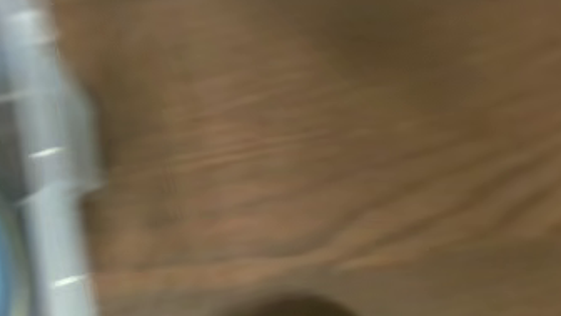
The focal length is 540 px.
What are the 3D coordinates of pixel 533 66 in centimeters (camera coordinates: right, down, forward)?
(16.6, -6.0, 36.6)

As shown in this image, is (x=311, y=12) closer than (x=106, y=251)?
No

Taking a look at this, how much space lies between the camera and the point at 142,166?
1.125ft

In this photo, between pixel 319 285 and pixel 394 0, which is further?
pixel 394 0

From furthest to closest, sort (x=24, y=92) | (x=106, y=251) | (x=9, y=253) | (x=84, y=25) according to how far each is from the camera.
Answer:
(x=84, y=25) → (x=106, y=251) → (x=9, y=253) → (x=24, y=92)

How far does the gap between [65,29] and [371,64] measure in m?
0.20

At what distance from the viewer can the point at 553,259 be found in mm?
347

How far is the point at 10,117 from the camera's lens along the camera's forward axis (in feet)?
1.10

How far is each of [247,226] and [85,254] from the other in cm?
10.3

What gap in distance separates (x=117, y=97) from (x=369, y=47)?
0.548 ft

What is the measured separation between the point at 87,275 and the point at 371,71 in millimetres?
223

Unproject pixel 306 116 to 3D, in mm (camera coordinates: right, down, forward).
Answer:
(16, -26, 353)

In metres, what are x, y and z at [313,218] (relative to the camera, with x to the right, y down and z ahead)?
(0.020, 0.039, 0.343)

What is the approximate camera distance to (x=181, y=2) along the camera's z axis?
1.183 feet

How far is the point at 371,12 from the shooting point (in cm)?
36.6

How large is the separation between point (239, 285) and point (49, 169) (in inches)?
6.25

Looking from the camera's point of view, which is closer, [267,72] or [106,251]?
[106,251]

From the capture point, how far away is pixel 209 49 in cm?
35.7

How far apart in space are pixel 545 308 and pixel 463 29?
0.19 m

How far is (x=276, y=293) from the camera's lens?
335mm

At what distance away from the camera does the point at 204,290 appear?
0.33 m

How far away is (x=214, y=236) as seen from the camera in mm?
338

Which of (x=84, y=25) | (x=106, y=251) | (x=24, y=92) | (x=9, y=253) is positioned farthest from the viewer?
(x=84, y=25)
